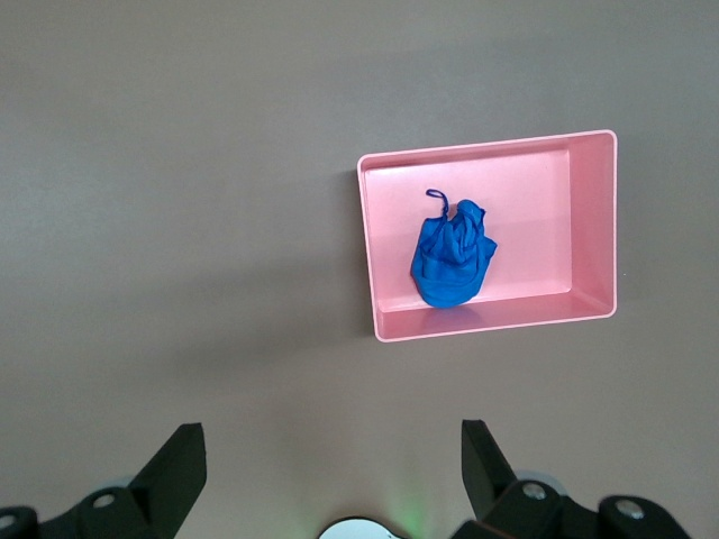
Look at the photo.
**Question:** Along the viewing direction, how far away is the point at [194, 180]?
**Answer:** 62.3 centimetres

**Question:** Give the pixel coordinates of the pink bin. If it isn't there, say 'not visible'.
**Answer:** [585, 225]

